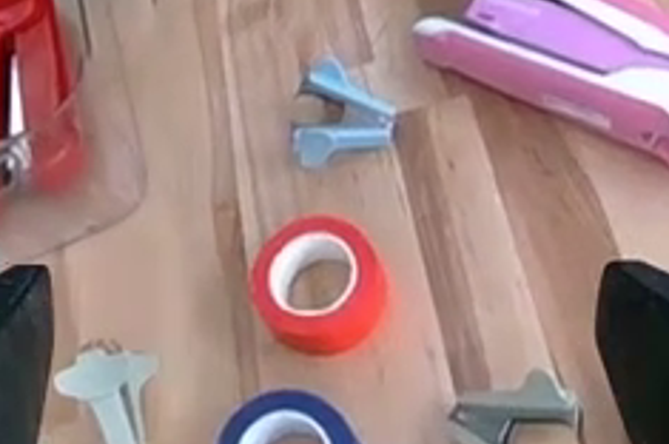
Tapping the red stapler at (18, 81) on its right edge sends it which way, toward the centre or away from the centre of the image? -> away from the centre
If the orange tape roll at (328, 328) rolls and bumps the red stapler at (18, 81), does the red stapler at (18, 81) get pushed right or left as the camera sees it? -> left
